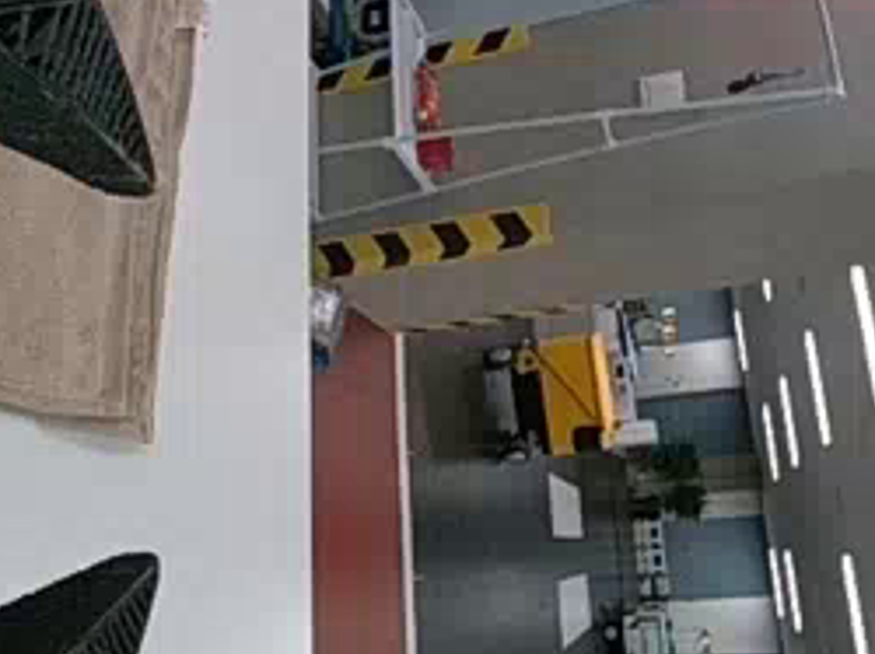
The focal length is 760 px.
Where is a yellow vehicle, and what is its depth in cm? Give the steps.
Pixel: (551, 400)
Opposite edges: (542, 340), (560, 455)
Size in the image = √((560 - 542)² + (455 - 340)²) = 116 px
True size ≈ 72.4 cm
Distance = focal length · true size / size in the image = 760 · 72.4 / 116 = 474.3 cm
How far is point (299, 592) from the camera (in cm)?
53.8
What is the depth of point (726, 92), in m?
2.141
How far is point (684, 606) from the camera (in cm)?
1355.9
